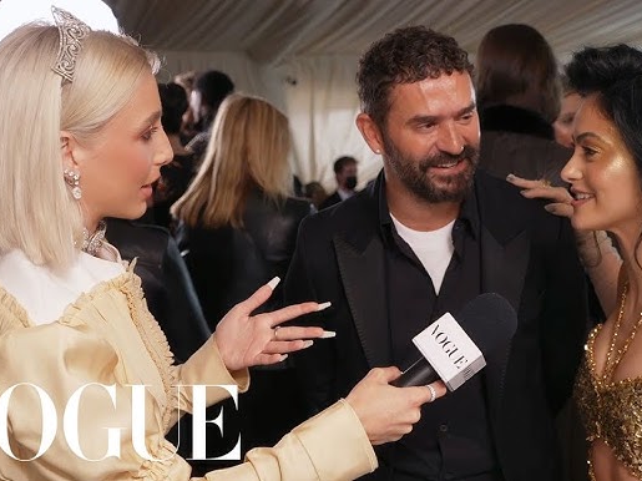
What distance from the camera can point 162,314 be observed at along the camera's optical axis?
9.52ft

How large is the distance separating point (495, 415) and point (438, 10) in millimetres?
5882

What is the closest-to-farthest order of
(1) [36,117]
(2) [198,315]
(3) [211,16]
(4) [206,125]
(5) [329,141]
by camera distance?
(1) [36,117] → (2) [198,315] → (4) [206,125] → (3) [211,16] → (5) [329,141]

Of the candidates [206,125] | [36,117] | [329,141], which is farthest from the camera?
[329,141]

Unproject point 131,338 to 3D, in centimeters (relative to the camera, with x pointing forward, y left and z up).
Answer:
(157, 30, -16)

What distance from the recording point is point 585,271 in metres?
2.29

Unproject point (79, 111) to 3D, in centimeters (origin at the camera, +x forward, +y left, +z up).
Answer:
(148, 36, 19)

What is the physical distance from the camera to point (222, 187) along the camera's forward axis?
3485 millimetres

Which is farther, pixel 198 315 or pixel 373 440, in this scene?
pixel 198 315

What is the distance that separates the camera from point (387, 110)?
223 cm

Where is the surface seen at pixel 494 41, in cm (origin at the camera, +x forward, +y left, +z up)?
(309, -55, 63)

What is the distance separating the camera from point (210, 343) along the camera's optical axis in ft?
6.07

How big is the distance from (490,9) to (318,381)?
580 centimetres

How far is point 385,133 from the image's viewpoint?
7.38 feet

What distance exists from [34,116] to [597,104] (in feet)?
3.39

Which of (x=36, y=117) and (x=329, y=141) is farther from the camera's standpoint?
(x=329, y=141)

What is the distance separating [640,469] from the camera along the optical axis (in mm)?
1736

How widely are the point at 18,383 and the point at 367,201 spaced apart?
1.11 m

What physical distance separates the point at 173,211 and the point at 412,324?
1694 millimetres

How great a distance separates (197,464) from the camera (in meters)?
3.54

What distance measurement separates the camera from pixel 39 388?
1323mm

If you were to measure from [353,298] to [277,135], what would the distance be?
151 centimetres

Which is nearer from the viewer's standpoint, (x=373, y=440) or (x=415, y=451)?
(x=373, y=440)
